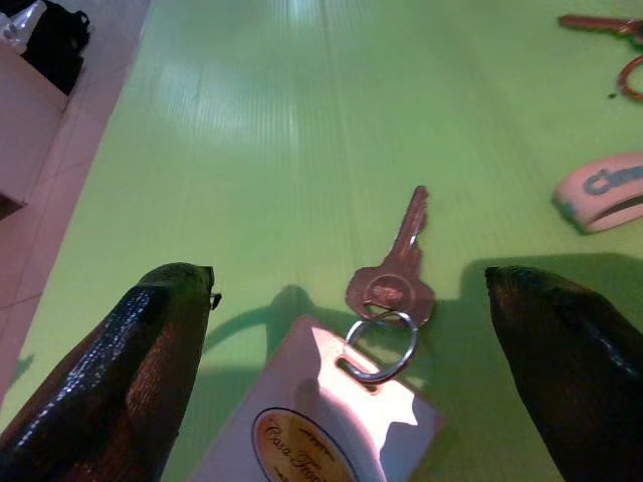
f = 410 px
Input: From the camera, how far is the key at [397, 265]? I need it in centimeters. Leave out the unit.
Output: 13.1
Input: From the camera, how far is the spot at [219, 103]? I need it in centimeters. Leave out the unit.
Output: 23.0
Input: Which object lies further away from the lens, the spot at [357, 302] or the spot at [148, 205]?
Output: spot at [148, 205]
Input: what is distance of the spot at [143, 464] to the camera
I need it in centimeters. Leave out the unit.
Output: 6.6
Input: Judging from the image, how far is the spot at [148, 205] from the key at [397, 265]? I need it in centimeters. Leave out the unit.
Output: 13.9
